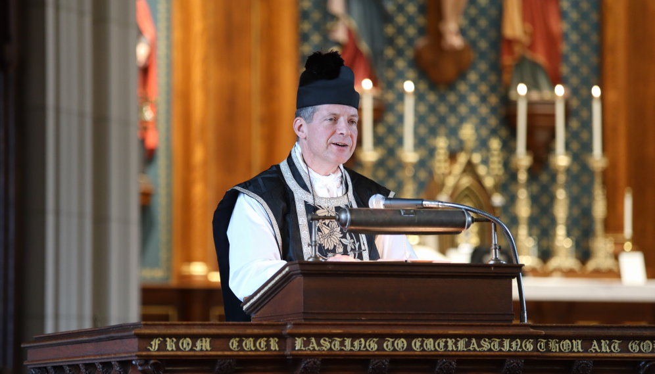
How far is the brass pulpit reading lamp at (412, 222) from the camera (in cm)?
491.0
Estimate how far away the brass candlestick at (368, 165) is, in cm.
1576.6
